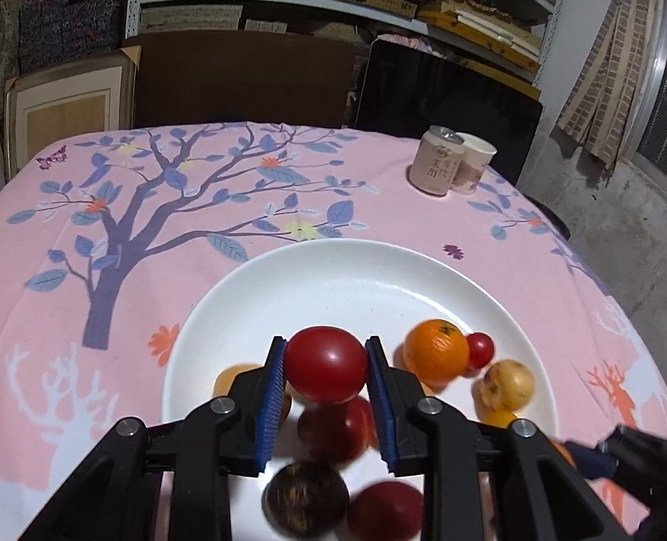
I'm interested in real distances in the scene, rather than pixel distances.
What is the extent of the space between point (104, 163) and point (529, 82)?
1.860m

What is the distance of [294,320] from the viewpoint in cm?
21.6

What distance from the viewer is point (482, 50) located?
1.078m

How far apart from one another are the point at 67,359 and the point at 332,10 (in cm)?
136.3

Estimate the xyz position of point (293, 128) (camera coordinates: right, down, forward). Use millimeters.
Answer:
(-67, -240, 493)

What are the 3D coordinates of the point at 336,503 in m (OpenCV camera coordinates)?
(0.002, 0.109, 0.119)

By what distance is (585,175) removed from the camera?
1135 mm

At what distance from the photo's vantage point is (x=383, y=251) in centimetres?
25.6

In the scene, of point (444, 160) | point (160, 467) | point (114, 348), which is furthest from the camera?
point (444, 160)

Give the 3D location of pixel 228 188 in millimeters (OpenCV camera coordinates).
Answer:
(-119, -95, 340)

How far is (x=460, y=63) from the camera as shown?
1167mm

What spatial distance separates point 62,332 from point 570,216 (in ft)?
5.948

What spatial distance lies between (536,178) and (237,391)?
6.093ft

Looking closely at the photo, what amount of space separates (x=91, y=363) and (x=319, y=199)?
284 mm

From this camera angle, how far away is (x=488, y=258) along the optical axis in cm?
35.0

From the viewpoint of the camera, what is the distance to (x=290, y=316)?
21.6cm

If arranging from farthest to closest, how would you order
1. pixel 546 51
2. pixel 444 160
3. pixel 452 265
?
pixel 546 51 > pixel 444 160 > pixel 452 265

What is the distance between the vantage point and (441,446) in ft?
0.207

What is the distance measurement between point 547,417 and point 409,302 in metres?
0.146

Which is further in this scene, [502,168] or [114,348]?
[502,168]

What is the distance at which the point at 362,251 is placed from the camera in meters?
0.252

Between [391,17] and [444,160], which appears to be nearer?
[444,160]
